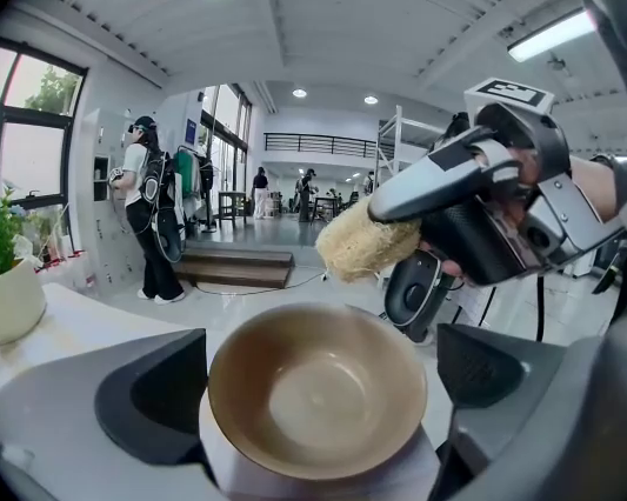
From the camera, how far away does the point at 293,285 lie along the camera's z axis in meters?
1.943

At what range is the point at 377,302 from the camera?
1.632m

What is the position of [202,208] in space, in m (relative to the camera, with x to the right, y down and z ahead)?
(-2.179, -0.799, 3.183)

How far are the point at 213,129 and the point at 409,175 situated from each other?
5.236 m

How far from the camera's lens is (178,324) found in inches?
44.98

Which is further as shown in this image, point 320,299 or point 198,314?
point 320,299

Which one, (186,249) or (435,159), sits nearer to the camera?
(435,159)

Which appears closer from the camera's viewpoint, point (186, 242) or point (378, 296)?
point (378, 296)

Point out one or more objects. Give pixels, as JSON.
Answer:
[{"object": "bowl", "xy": [317, 392]}]

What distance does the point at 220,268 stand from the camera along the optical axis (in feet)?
6.408

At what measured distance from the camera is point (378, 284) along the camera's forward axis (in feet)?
6.399

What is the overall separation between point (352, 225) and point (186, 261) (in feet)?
8.095

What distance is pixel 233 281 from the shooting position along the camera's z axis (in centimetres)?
181.7

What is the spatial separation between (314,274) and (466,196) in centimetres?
218.1

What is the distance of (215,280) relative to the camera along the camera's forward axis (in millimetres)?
1805

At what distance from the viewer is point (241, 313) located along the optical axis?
1393 mm

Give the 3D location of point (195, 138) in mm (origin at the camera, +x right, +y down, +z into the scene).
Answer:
(-2337, -2145, 2795)

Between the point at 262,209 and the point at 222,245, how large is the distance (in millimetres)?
3147
